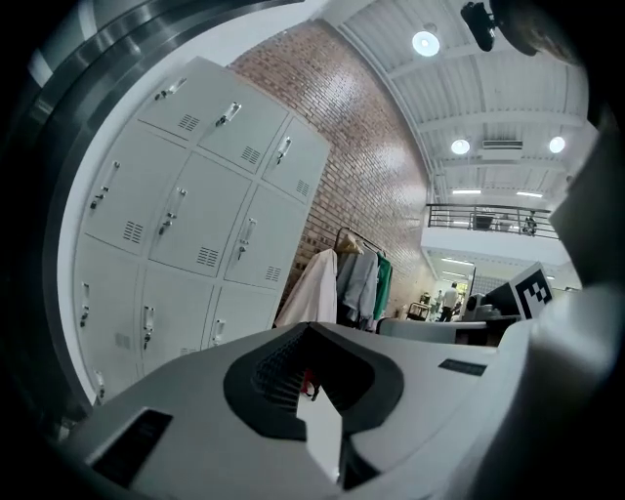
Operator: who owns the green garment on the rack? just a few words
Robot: can't tell from the photo
Operator: Find the distance between point 418,293 and the lockers at 194,215. Use centimeters. Answer in JSON.
Robot: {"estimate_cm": 635.0}
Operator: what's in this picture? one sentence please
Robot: a fisheye view from a gripper of a bright room with grey metal lockers against a brick wall, clothes hanging on a rack, and a railed balcony under a white ceiling with round lights.
Operator: Let me know the depth of point 396,226. Use centimeters. Answer in JSON.
Robot: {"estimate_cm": 250.9}
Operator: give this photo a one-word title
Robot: lockers
Operator: Determine whether point 270,354 is positioned farther from the camera than the lockers at 194,215. Answer in JSON.
Robot: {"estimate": false}
Operator: whether point 305,313 is farther from the viewer than point 184,313
Answer in JSON.
Robot: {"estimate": true}
